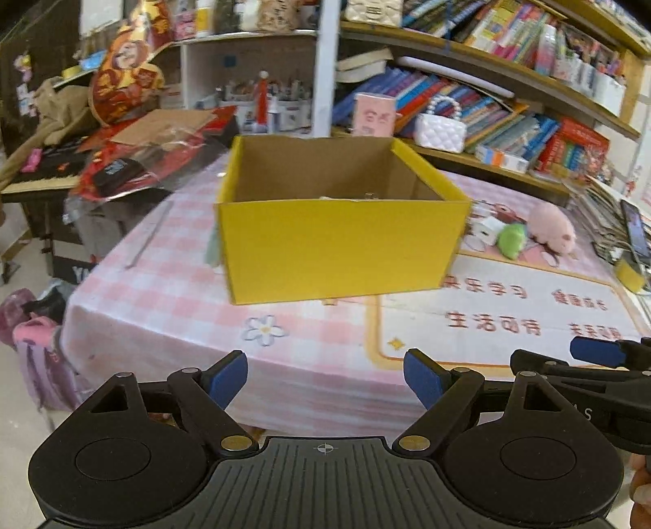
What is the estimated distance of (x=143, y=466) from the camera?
0.05 meters

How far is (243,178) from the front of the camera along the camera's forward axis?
399 mm

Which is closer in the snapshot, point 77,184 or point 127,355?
point 127,355

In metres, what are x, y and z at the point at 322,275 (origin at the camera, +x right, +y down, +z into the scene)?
(-0.004, -0.005, 0.294)

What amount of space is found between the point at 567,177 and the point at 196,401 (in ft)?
3.57

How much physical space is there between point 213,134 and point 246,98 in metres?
0.26

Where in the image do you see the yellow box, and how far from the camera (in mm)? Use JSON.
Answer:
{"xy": [337, 248], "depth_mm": 275}

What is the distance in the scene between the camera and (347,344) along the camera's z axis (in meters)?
0.28

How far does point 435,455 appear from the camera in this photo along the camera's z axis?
0.06 meters

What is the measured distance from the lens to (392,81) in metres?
0.63

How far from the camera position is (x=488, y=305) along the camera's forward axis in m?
0.33

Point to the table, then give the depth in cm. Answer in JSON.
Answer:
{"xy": [162, 322], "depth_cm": 27.5}

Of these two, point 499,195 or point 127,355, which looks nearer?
point 127,355

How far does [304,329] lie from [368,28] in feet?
2.13

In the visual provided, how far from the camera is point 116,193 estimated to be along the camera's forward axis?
1.541 feet

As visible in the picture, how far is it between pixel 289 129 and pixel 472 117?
505mm

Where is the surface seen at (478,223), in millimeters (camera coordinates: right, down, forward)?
(243, -92, 441)

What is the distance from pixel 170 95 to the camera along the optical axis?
71.2 cm

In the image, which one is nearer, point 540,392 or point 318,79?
point 540,392
